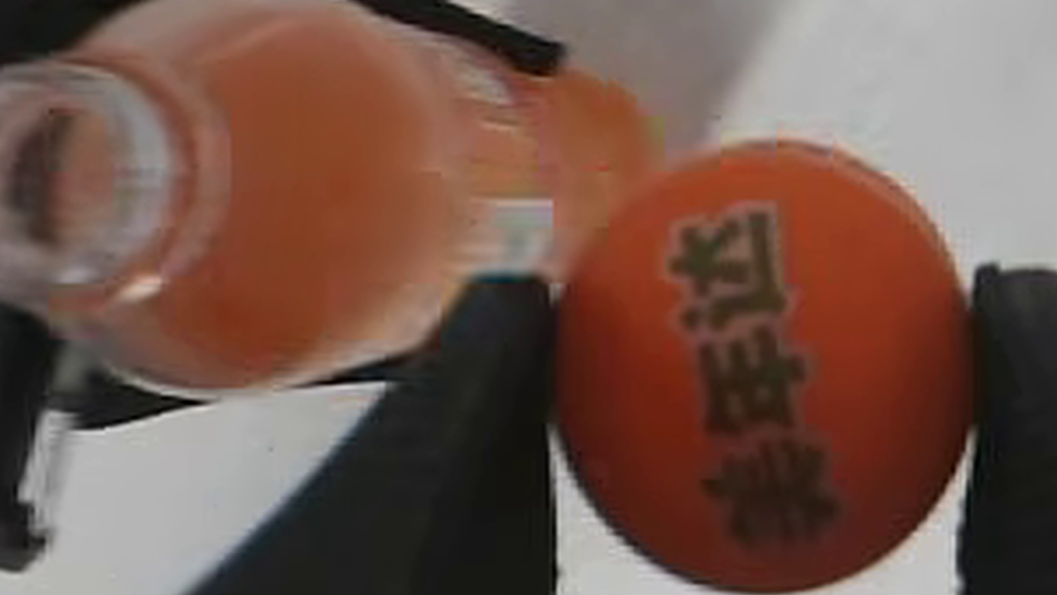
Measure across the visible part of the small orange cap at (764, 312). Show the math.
Actual span ~ 3.0 cm
Endpoints: (764, 141), (764, 593)
Apparent span = 593 - 141 = 452 px
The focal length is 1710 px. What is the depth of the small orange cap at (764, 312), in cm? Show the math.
Distance = focal length * actual span / apparent span = 1710 * 3.0 / 452 = 11.3 cm
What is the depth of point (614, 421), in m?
0.12
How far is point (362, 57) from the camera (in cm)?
24.4
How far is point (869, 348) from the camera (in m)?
0.11
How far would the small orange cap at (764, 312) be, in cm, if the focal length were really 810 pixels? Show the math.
Distance = focal length * actual span / apparent span = 810 * 3.0 / 452 = 5.4 cm
